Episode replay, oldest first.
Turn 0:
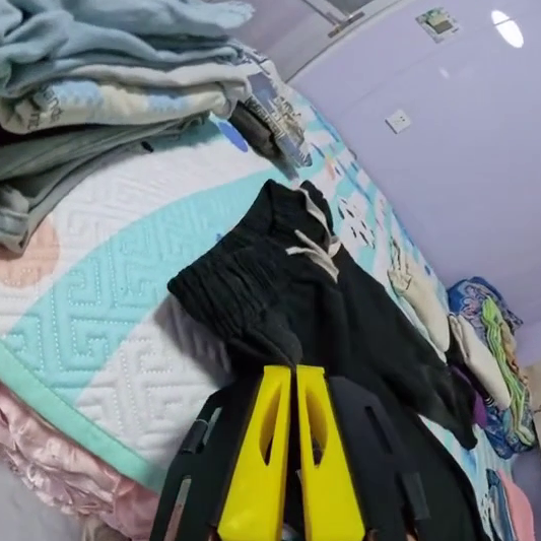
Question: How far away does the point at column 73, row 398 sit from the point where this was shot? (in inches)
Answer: roughly 6.7 in

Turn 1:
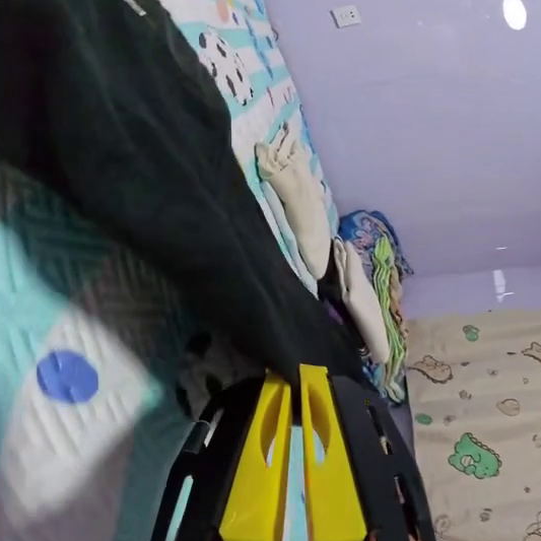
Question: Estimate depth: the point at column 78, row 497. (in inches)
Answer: roughly 4.4 in

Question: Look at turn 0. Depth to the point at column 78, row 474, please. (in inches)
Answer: roughly 7.4 in

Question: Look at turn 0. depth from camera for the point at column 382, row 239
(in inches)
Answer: roughly 43.8 in

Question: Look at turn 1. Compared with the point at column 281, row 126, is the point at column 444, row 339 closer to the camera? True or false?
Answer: false

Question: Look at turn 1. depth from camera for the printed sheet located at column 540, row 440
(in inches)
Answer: roughly 35.0 in

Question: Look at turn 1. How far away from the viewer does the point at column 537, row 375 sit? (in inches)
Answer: roughly 45.3 in

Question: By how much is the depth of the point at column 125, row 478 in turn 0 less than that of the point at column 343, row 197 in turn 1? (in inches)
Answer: 67.9 in

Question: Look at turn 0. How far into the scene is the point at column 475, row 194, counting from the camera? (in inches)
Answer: roughly 65.6 in

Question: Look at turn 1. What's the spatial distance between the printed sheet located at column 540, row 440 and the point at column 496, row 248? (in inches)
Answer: roughly 59.2 in

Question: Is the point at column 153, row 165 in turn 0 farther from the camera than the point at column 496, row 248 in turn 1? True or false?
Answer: false

